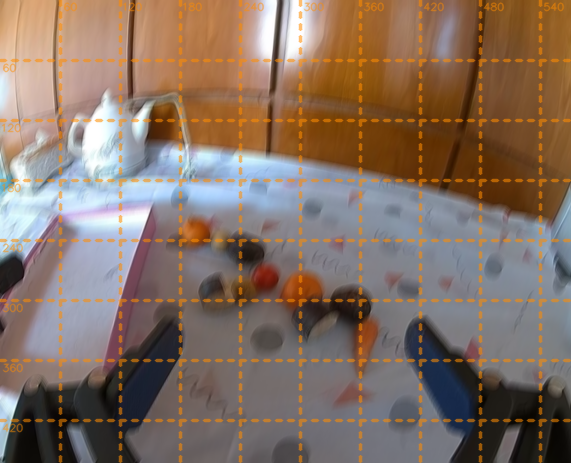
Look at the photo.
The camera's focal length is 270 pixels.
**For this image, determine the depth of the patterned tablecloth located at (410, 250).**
37.9 cm

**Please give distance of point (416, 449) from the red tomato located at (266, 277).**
22.5 cm

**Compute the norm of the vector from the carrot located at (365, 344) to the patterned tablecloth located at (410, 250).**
20.5 cm

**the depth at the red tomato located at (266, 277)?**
28.5 cm

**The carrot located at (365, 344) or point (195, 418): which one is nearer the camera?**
point (195, 418)

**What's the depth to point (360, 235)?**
40.1 cm

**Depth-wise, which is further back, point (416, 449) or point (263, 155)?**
point (263, 155)

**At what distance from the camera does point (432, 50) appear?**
36.9 cm

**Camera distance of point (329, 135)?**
52.0 cm

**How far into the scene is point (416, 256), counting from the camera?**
36.7 cm

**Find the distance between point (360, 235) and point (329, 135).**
23.4 cm

